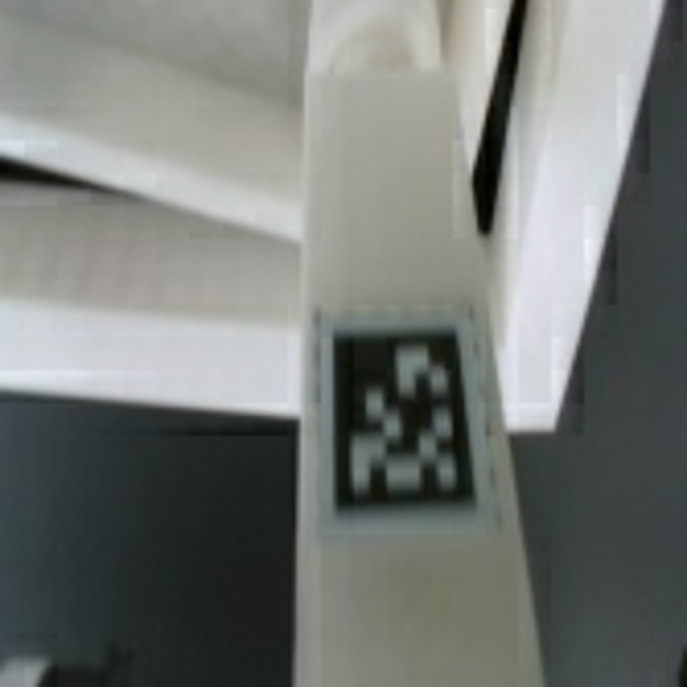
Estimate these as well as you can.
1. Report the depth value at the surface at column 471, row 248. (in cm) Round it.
It's about 11 cm away.
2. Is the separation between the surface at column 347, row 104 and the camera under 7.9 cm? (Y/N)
N
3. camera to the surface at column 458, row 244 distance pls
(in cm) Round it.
Roughly 11 cm.
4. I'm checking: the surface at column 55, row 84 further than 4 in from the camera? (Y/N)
Y
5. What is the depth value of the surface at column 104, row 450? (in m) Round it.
The surface at column 104, row 450 sits about 0.25 m away.
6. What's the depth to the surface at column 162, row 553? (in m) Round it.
Maybe 0.27 m.
